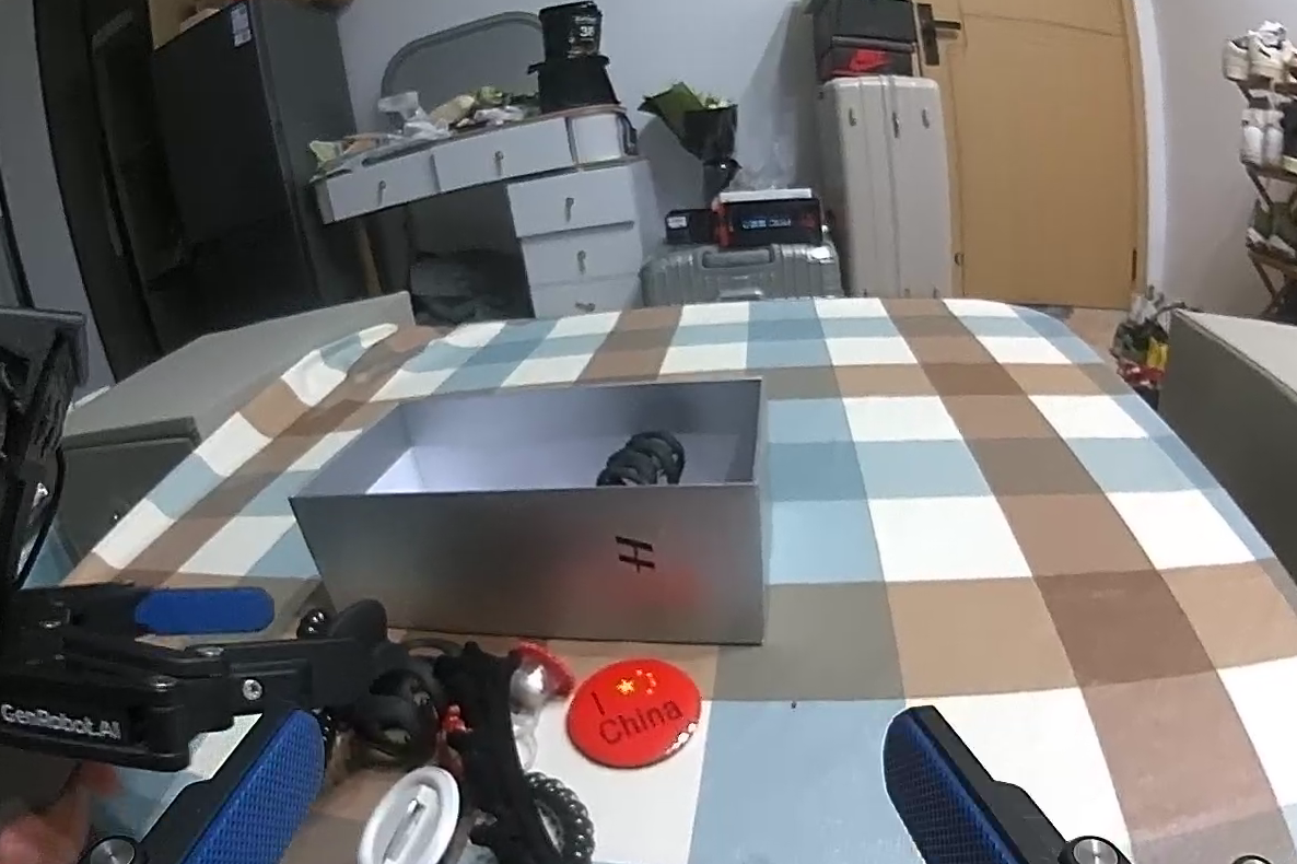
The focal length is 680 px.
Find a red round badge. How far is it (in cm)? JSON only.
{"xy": [634, 713], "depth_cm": 20.6}
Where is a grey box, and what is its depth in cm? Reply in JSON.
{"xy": [465, 511], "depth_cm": 23.0}
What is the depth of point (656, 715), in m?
0.203
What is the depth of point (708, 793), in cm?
18.2
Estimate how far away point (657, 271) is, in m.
1.493
